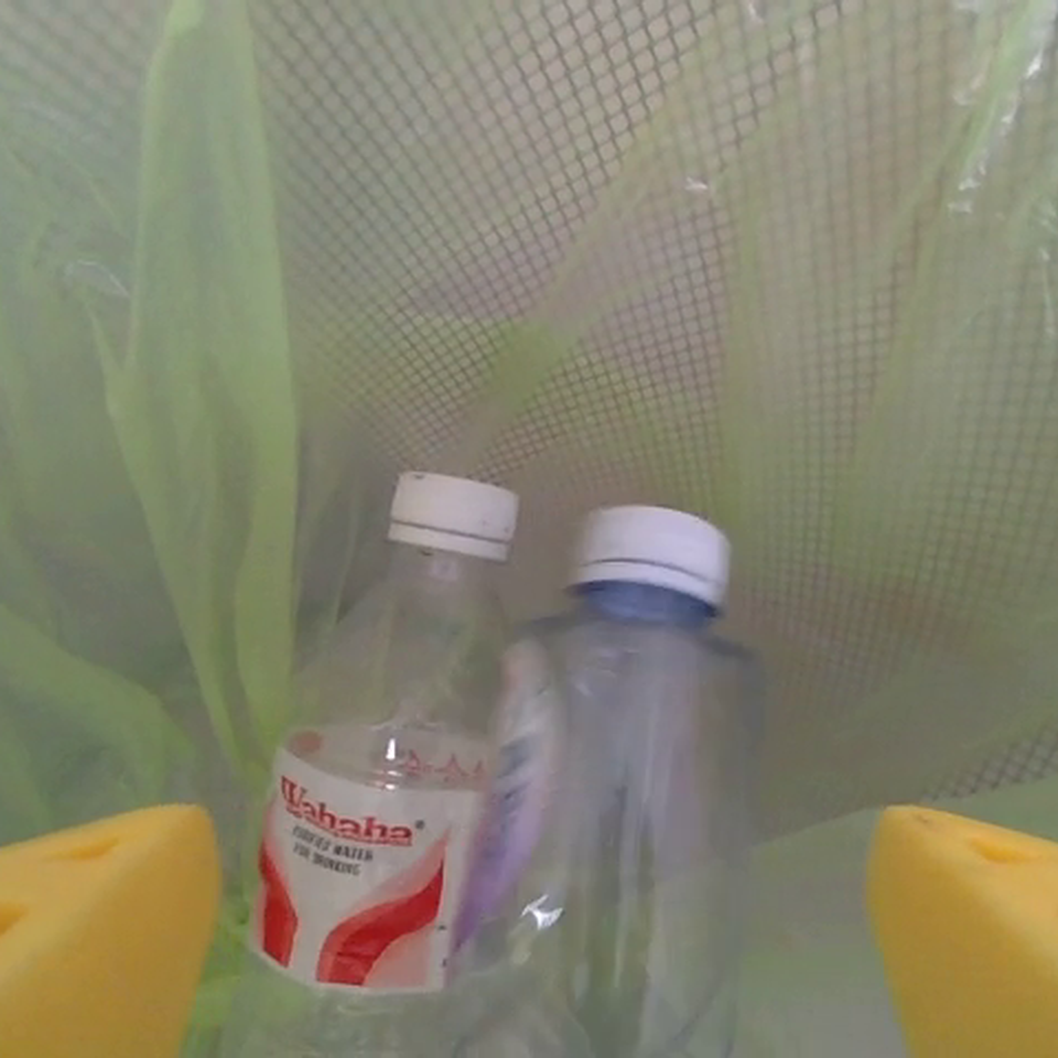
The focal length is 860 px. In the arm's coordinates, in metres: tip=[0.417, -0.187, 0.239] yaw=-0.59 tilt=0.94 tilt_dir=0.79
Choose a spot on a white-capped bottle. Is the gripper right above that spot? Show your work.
White-capped bottle: pixel (389, 750)
Where the gripper would land: (421, 897)
Gap right in the image ≈ -0.010 m
Gap up in the image ≈ 0.031 m
Image right, in the arm's axes = (cos(yaw), sin(yaw)) = (cos(-0.59), sin(-0.59)) = (0.831, -0.556)
Image up, in the arm's axes = (-sin(yaw), cos(yaw)) = (0.556, 0.831)
Move = gap right · image right + gap up · image up = -0.010 · (0.831, -0.556) + 0.031 · (0.556, 0.831) = (0.009, 0.031) m
Target = tip + move = (0.417, -0.187) + (0.009, 0.031) = (0.426, -0.156) m
Length of the move = √(0.009² + 0.031²) = 0.032 m
Lined up (within 0.02 m)? 0.032 ≥ 0.02, so no
